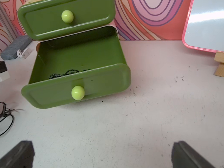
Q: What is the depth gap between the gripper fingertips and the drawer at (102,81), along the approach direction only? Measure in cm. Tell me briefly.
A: I'd say 17.0 centimetres.
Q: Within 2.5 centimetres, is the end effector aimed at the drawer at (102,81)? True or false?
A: False.
